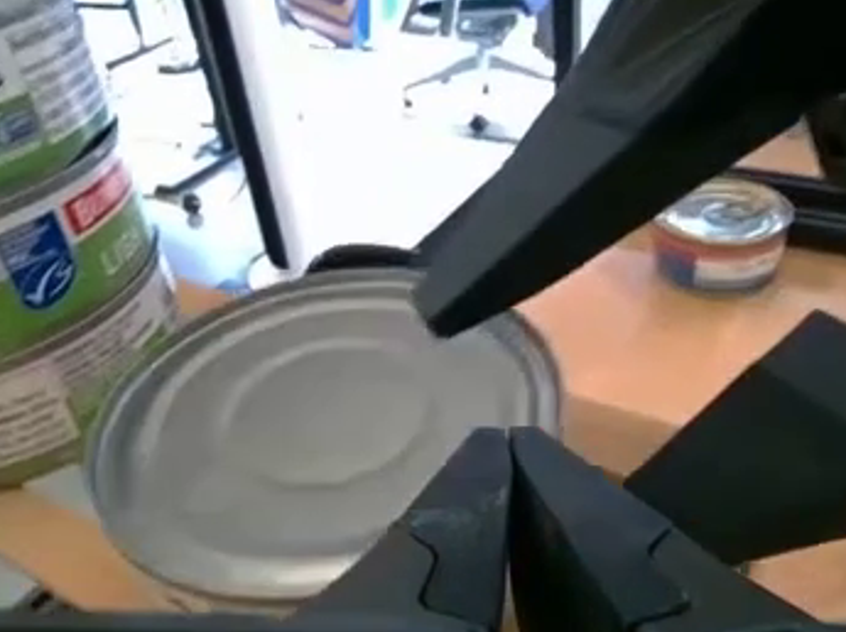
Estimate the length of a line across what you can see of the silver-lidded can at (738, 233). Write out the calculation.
Actual size ≈ 7.9 cm
Endpoints: (653, 233), (785, 233)
Size in the image = 785 - 653 = 132 px
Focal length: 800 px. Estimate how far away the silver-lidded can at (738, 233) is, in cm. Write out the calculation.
Depth = focal length * actual size / size in the image = 800 * 7.9 / 132 = 47.9 cm
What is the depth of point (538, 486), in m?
0.084
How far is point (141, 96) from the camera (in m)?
3.600
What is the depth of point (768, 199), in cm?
51.4
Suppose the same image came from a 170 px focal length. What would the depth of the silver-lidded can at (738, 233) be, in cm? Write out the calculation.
Depth = focal length * actual size / size in the image = 170 * 7.9 / 132 = 10.2 cm
